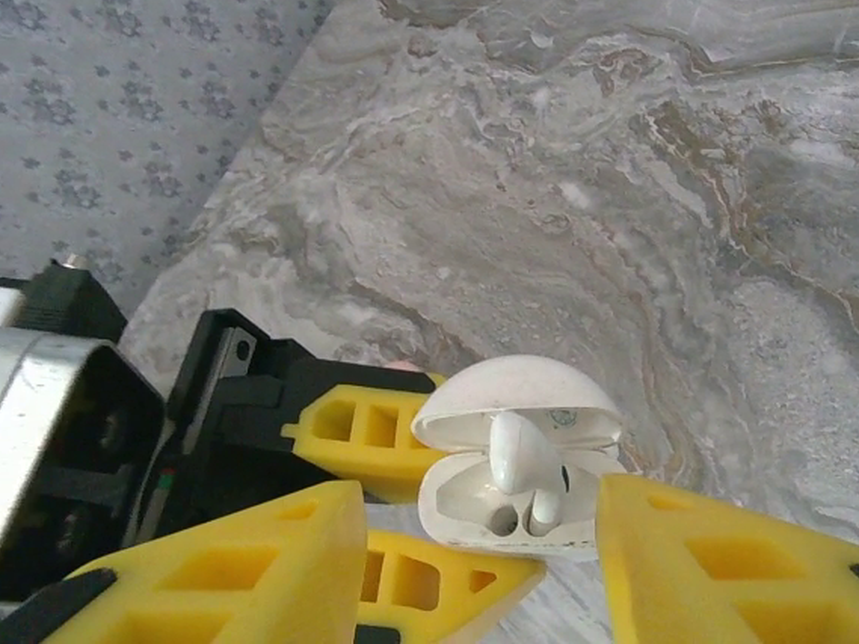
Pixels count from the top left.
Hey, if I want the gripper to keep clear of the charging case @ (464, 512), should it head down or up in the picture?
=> up
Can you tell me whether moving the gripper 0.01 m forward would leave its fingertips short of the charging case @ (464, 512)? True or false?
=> true
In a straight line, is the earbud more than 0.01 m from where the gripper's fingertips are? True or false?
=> true
